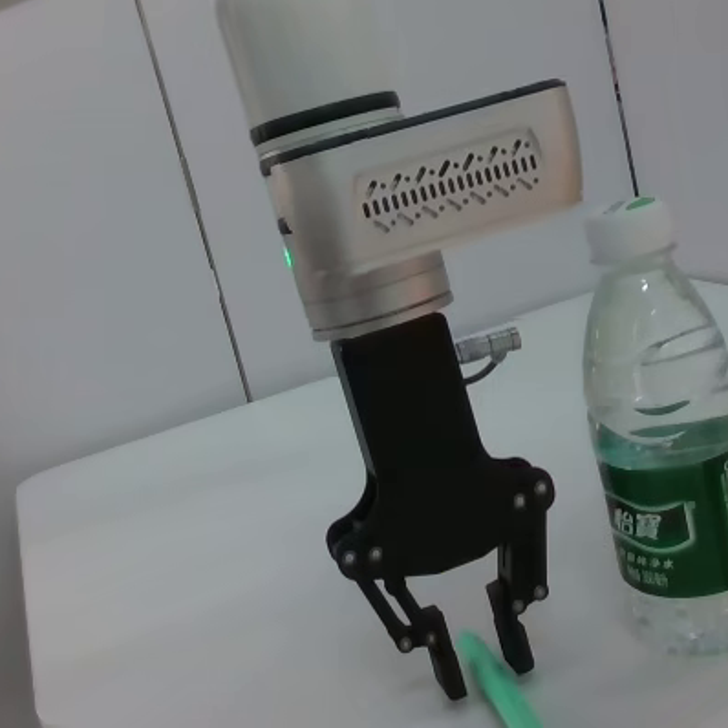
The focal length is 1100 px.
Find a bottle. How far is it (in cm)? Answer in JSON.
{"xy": [666, 456], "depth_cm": 41.6}
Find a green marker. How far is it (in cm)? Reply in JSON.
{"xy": [496, 685], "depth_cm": 42.5}
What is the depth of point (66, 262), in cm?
90.2
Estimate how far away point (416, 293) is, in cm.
38.8
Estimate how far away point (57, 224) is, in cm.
89.6
